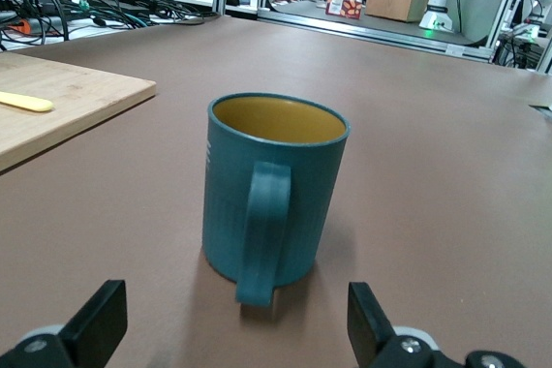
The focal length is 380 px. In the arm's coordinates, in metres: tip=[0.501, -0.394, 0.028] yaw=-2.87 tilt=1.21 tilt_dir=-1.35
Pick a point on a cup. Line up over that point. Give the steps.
Cup: pixel (273, 191)
Going straight down, the gripper lands at: (231, 348)
Gap right in the picture ≈ 0.012 m
Gap up in the picture ≈ 0.023 m
Picture right, in the arm's axes = (cos(yaw), sin(yaw)) = (cos(-2.87), sin(-2.87)) = (-0.963, -0.268)
Picture up, in the arm's axes = (-sin(yaw), cos(yaw)) = (0.268, -0.963)
Move = gap right × picture right + gap up × picture up = 0.012 × (-0.963, -0.268) + 0.023 × (0.268, -0.963) = (-0.005, -0.025) m
New position = tip + move = (0.501, -0.394) + (-0.005, -0.025) = (0.496, -0.419) m
Length of the move = √((-0.005)² + (-0.025)²) = 0.025 m
Lined up already (within 0.02 m)? 0.025 ≥ 0.02, so no
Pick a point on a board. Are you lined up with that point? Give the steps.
Board: pixel (56, 125)
Going straight down, the gripper lands at: (231, 348)
Gap right in the picture ≈ -0.176 m
Gap up in the picture ≈ 0.199 m
Picture right, in the arm's axes = (cos(yaw), sin(yaw)) = (cos(-2.87), sin(-2.87)) = (-0.963, -0.268)
Picture up, in the arm's axes = (-sin(yaw), cos(yaw)) = (0.268, -0.963)
Move = gap right × picture right + gap up × picture up = -0.176 × (-0.963, -0.268) + 0.199 × (0.268, -0.963) = (0.223, -0.144) m
New position = tip + move = (0.501, -0.394) + (0.223, -0.144) = (0.724, -0.538) m
Length of the move = √(0.223² + (-0.144)²) = 0.265 m
Lined up (within 0.02 m)? 0.265 ≥ 0.02, so no
